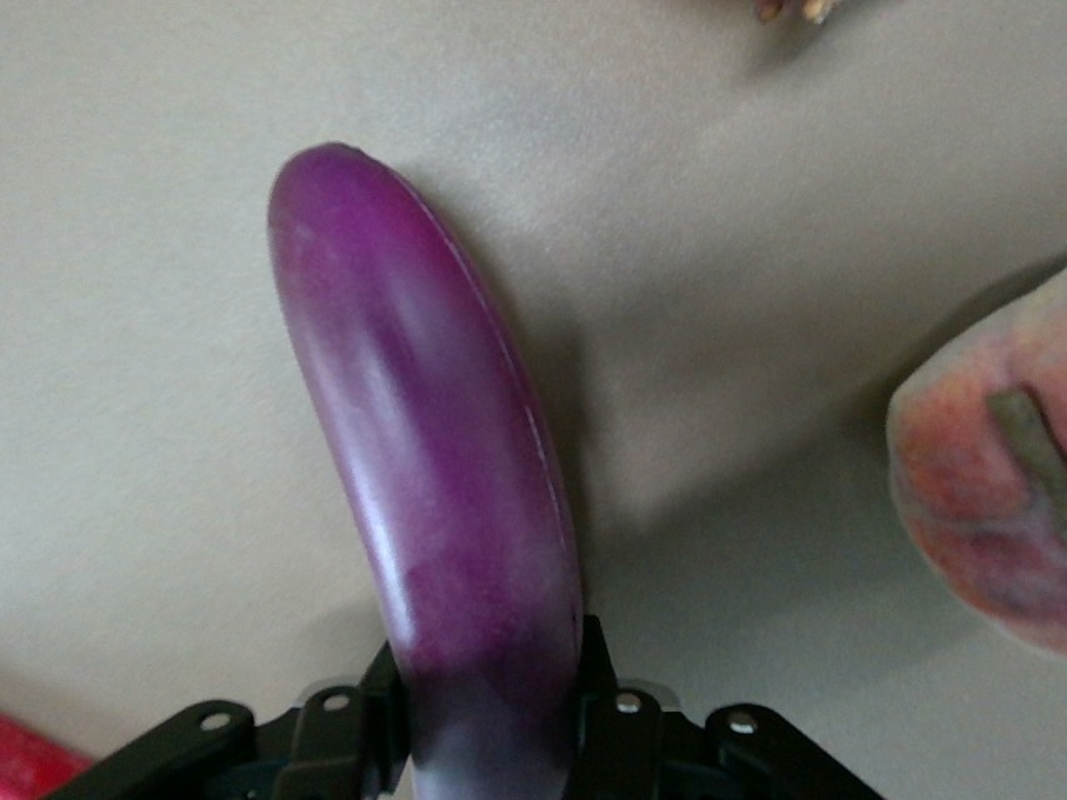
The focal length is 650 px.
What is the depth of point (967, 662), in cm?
15.9
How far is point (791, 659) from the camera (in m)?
0.16
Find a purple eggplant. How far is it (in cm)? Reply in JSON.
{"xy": [417, 379], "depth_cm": 9.4}
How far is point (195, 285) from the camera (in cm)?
14.9
